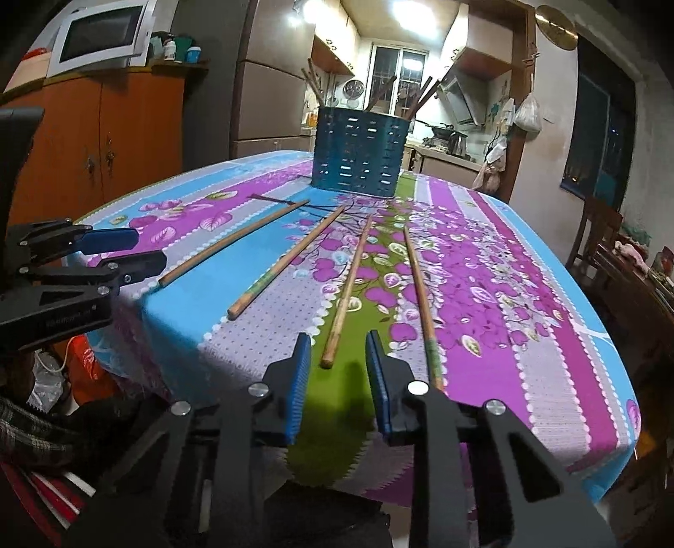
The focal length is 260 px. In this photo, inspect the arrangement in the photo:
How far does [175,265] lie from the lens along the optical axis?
7.43 inches

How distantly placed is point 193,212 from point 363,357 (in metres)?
0.276

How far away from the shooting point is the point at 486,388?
126 millimetres

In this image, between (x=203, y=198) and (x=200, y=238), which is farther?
(x=203, y=198)

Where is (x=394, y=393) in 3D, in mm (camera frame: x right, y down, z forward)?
(18, 37, 77)

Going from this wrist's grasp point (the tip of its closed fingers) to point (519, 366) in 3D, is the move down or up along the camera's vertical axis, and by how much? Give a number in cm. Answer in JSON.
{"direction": "down", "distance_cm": 2.5}

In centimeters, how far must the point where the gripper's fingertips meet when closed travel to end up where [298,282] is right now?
7.7

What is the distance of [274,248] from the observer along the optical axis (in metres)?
0.230

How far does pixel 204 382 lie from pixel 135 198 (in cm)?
38.6

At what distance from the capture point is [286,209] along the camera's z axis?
1.005 ft

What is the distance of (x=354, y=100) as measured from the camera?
9.615ft

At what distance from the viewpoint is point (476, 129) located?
1.919 m

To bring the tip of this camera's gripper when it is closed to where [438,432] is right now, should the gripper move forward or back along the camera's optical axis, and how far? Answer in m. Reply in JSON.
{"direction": "back", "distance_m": 0.073}

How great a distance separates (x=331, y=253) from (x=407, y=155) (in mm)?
3027

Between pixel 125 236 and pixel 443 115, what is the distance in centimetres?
371.9

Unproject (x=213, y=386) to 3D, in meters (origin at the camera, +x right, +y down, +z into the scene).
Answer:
(-0.075, 0.064, 0.131)

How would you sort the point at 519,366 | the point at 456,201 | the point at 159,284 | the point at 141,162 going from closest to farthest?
the point at 519,366, the point at 159,284, the point at 456,201, the point at 141,162

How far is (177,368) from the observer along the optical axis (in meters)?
0.140

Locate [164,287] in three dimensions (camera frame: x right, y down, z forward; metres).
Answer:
(-0.132, 0.006, 0.163)

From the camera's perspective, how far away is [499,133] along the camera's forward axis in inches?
50.50

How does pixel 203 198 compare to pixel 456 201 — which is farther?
pixel 456 201

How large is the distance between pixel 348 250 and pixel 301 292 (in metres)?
0.079

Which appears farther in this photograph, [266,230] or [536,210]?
[536,210]

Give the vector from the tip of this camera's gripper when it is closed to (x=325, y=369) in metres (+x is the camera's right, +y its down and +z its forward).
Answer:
(-0.008, 0.011, 0.002)

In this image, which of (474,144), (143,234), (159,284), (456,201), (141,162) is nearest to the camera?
(159,284)

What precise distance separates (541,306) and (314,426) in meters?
0.244

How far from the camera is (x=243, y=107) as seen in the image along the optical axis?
807 mm
